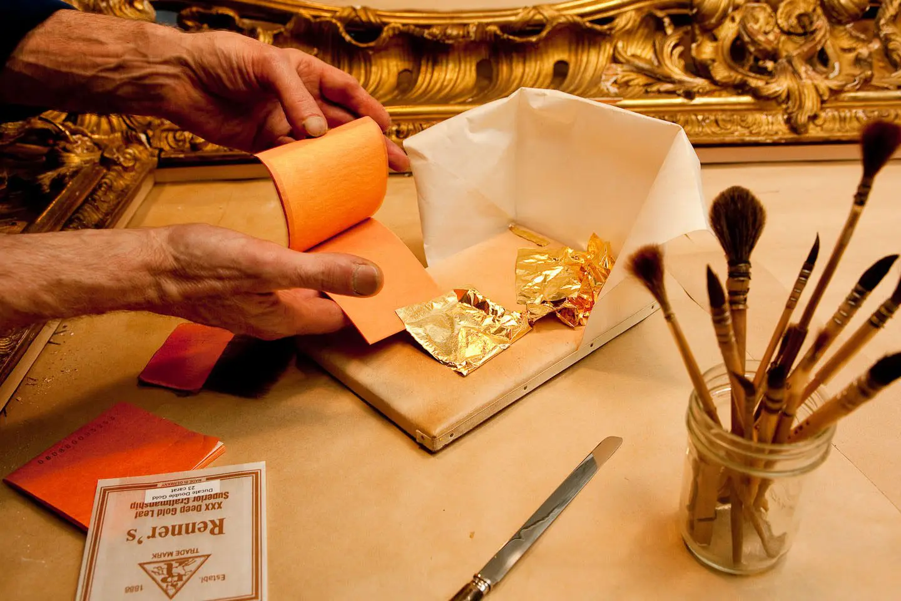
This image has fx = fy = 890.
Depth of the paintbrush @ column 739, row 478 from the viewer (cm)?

51.7 centimeters

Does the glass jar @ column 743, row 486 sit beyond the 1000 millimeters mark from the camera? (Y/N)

N

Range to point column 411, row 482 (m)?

0.626 meters

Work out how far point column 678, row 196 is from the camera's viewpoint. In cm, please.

66.4 centimeters

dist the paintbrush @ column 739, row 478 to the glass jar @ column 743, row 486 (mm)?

6 millimeters

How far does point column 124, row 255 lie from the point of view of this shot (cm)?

62.2 centimeters

